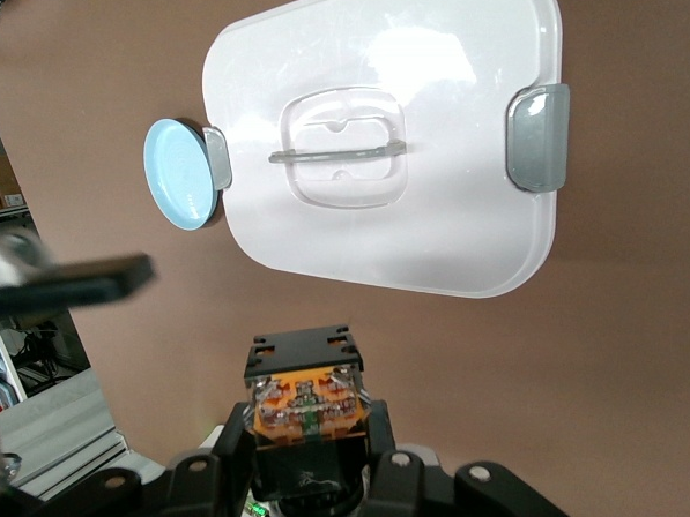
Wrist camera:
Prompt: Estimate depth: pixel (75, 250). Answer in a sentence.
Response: The z-distance from the camera to pixel (75, 250) is 112.6 centimeters.

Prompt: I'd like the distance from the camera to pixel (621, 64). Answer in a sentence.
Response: The z-distance from the camera to pixel (621, 64) is 37.5 centimeters.

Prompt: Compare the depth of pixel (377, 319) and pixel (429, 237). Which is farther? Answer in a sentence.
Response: Out of pixel (377, 319) and pixel (429, 237), the one further from the camera is pixel (377, 319).

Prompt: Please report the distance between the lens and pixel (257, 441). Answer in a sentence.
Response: The camera's distance to pixel (257, 441) comes out to 13.6 centimeters.

